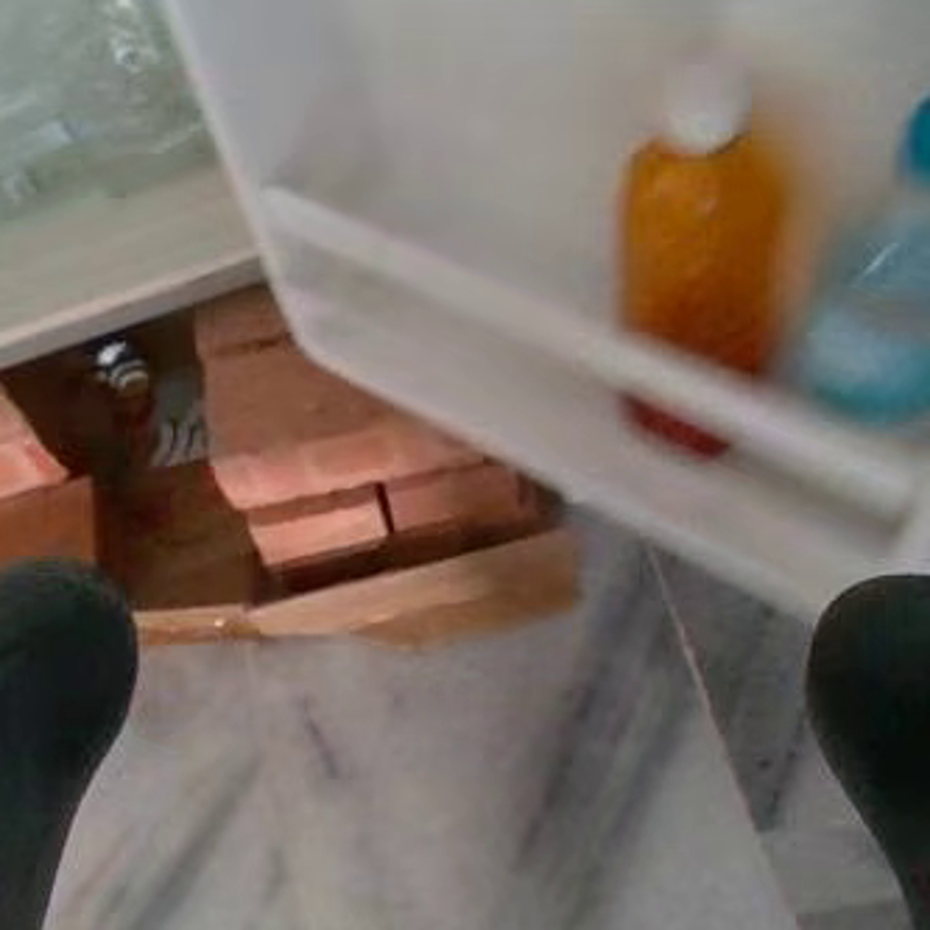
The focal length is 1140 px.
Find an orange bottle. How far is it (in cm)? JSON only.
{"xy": [707, 199], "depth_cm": 41.8}
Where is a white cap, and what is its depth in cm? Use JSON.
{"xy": [707, 101], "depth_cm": 40.8}
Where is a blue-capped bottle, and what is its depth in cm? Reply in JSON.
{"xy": [906, 303], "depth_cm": 38.9}
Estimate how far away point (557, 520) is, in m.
0.81
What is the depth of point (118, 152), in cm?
74.6
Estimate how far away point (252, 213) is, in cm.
50.8
